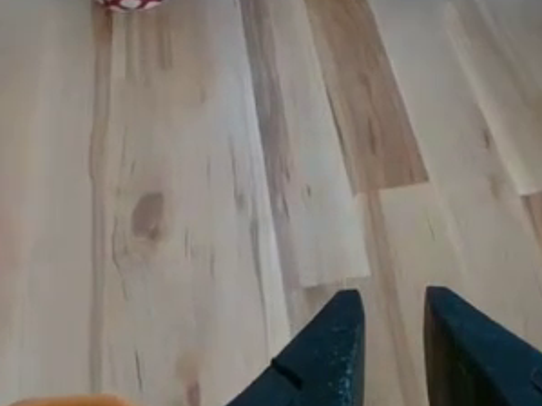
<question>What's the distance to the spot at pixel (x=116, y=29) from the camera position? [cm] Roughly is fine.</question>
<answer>Around 42 cm.</answer>
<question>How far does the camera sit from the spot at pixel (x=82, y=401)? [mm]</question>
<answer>175 mm.</answer>
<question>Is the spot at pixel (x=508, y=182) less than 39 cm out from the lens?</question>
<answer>Yes</answer>
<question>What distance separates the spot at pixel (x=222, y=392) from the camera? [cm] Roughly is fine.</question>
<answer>The camera is 27 cm from the spot at pixel (x=222, y=392).</answer>
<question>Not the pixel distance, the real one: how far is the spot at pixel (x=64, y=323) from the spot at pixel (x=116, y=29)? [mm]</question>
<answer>Best guess: 213 mm.</answer>
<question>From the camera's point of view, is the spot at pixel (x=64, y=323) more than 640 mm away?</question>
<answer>No</answer>
